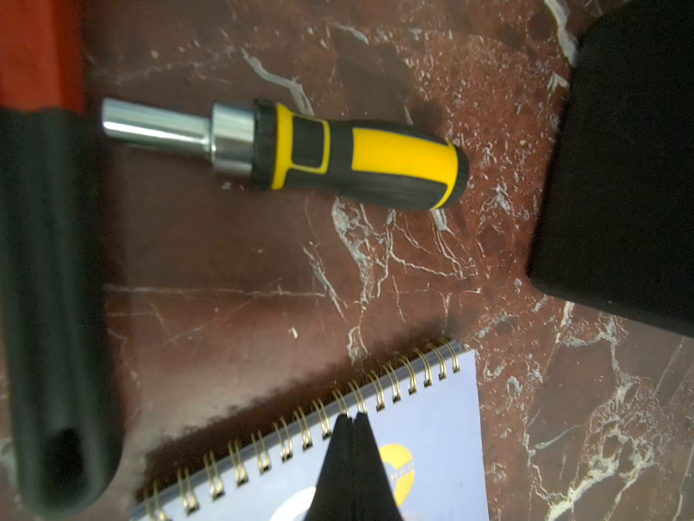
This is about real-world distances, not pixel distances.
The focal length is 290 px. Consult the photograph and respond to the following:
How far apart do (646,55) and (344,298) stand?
0.171m

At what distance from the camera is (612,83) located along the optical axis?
0.461ft

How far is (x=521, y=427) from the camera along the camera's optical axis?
0.193 m

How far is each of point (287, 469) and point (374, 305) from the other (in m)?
0.072

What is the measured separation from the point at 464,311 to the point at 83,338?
0.157m

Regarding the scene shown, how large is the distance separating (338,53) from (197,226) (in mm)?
80

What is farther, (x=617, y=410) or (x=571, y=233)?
(x=617, y=410)

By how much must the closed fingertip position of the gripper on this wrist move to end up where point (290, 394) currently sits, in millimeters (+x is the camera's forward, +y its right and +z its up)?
(30, -26, -4)

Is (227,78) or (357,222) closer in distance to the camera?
(227,78)

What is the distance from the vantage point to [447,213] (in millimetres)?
144

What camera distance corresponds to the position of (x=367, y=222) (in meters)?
0.127

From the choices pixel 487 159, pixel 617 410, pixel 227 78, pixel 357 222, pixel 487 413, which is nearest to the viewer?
pixel 227 78

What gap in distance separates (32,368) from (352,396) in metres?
0.105

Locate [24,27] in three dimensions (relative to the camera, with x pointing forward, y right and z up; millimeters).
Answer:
(68, -74, 50)

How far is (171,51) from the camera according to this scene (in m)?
0.091

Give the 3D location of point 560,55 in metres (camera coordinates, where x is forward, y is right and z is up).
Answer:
(0.159, 0.118, 0.106)

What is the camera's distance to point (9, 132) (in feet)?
0.232

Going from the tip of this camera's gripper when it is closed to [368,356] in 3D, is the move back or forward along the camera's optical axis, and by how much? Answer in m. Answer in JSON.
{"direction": "forward", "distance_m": 0.043}

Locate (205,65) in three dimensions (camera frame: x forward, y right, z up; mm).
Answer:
(95, -46, 59)

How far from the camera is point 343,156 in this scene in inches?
3.63

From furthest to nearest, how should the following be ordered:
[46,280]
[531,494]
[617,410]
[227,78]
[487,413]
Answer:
[617,410], [531,494], [487,413], [227,78], [46,280]

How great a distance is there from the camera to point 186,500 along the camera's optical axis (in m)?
0.105

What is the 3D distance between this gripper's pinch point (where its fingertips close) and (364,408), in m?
0.035

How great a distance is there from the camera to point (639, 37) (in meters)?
0.132

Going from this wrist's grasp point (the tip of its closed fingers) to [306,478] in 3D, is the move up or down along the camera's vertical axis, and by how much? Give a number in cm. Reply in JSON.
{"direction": "down", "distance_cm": 3.5}

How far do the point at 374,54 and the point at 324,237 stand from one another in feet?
0.236
